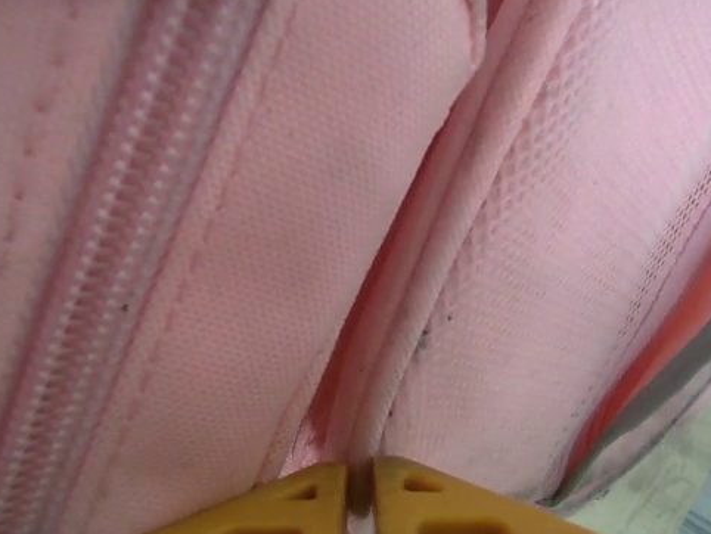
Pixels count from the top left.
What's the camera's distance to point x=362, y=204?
around 6.9 cm

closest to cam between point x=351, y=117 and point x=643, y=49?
point x=351, y=117

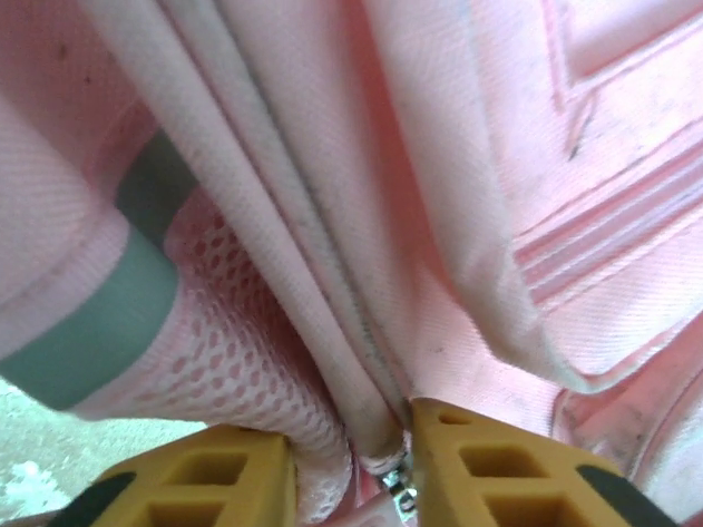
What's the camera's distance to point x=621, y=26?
around 8.8 cm

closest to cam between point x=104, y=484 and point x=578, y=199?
point x=104, y=484

